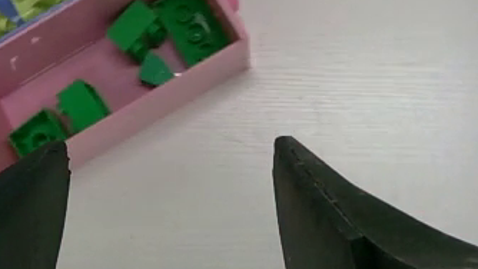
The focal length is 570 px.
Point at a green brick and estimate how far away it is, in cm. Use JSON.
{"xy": [138, 30], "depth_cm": 36.1}
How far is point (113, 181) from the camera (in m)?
0.38
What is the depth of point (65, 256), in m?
0.37
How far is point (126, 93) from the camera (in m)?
0.39
